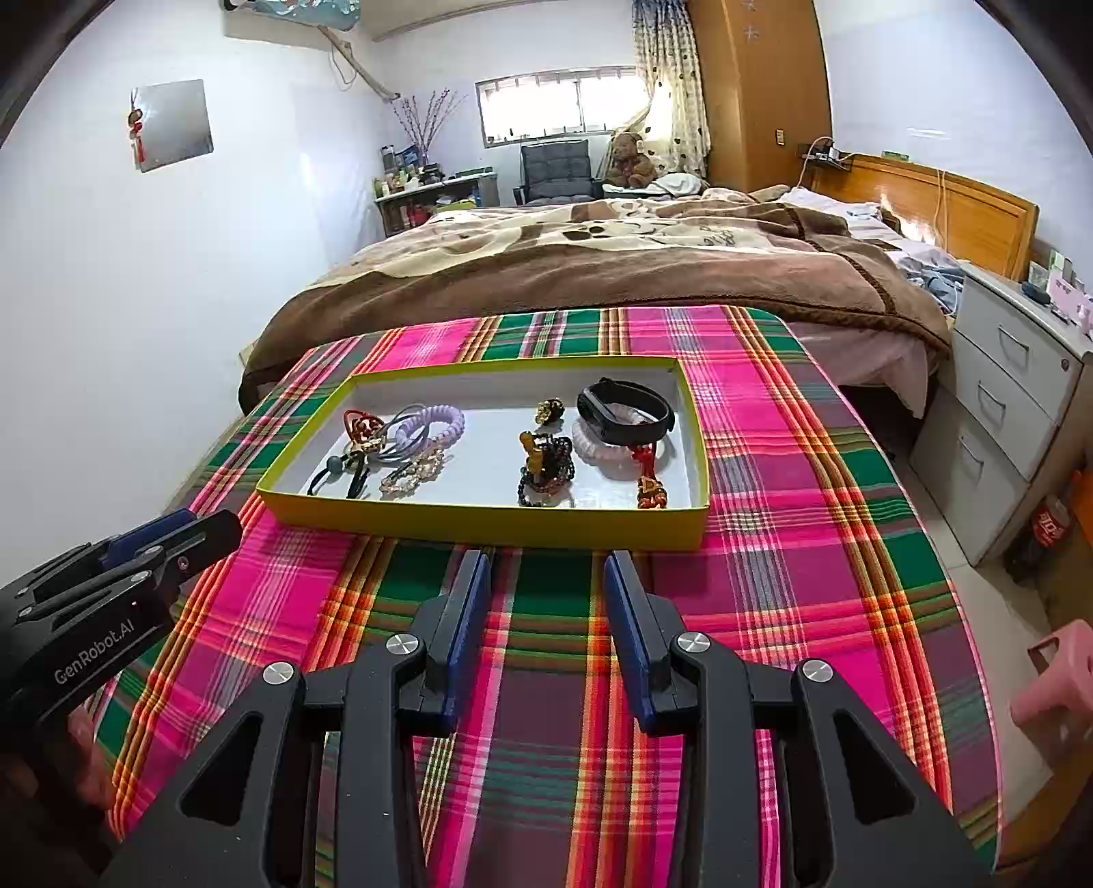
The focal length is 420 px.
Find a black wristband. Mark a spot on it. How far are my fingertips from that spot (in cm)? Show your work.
Where the fingertips would meet: at (546, 574), depth ≈ 12.9 cm
Black wristband: at (593, 402), depth ≈ 26.5 cm
Ahead = object depth − fingertip depth = 26.5 − 12.9 = 13.6 cm
Right of the fingertips ≈ 3.1 cm
Down from the fingertips ≈ -7.2 cm
Distance = √(ahead² + right² + down²) = √(13.6² + 3.1² + (-7.2)²) = 15.7 cm
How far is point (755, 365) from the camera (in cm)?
33.2
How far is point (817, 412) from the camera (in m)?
0.27
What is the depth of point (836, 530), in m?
0.19
